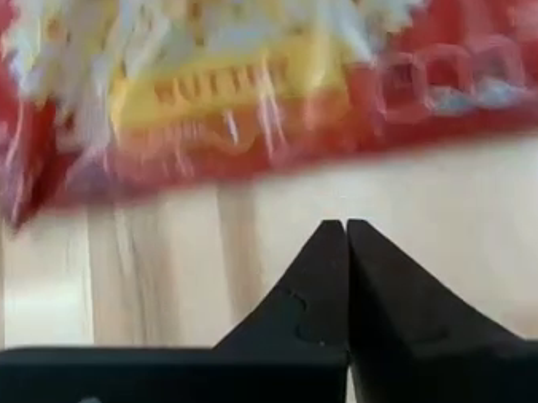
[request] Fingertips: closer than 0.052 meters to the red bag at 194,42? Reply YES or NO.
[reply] NO
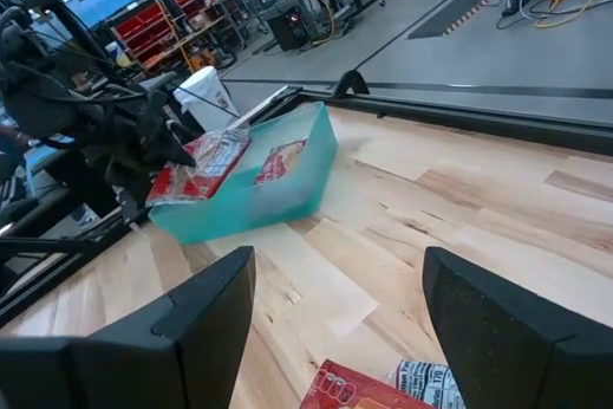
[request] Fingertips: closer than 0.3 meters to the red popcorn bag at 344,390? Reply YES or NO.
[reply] YES
